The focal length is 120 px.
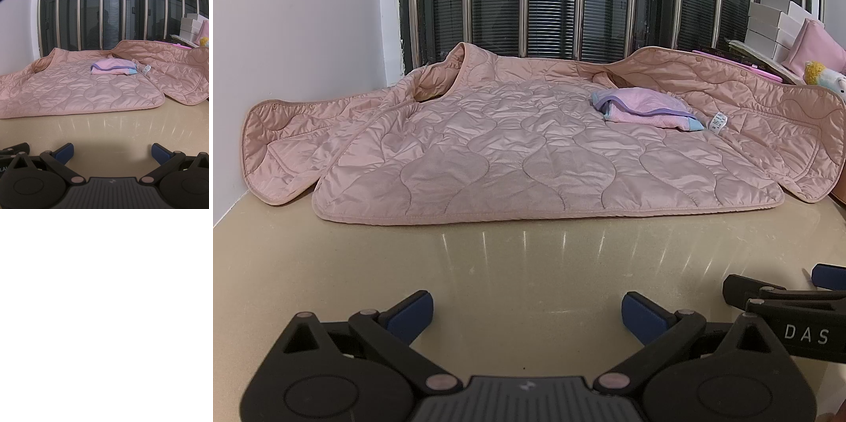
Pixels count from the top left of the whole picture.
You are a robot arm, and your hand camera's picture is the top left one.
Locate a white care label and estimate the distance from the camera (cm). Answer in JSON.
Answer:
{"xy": [146, 69], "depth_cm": 37.9}

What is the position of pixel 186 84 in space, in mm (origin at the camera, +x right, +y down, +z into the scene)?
(257, -70, 312)

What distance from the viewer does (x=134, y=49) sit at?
51.1cm

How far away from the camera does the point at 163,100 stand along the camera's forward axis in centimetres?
24.1

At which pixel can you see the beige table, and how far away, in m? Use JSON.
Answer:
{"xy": [129, 128], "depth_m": 0.188}

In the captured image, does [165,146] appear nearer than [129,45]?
Yes

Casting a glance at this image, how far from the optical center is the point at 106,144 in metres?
0.16

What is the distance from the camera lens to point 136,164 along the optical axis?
0.13 m

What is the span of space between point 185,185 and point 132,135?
136 mm

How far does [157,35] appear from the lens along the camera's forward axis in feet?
2.06

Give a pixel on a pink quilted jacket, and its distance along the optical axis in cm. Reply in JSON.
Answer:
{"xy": [75, 86], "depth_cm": 31.9}

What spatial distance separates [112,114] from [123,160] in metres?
0.10

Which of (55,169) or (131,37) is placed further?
(131,37)

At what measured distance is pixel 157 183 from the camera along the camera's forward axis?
4.8cm

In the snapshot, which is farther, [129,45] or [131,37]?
[131,37]

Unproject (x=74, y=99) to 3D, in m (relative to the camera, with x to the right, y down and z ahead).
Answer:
(-0.066, -0.012, 0.259)

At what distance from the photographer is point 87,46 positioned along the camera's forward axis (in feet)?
2.32

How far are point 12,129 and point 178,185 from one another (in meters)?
0.28

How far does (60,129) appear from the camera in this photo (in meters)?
0.19

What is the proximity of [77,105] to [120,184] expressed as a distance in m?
0.20
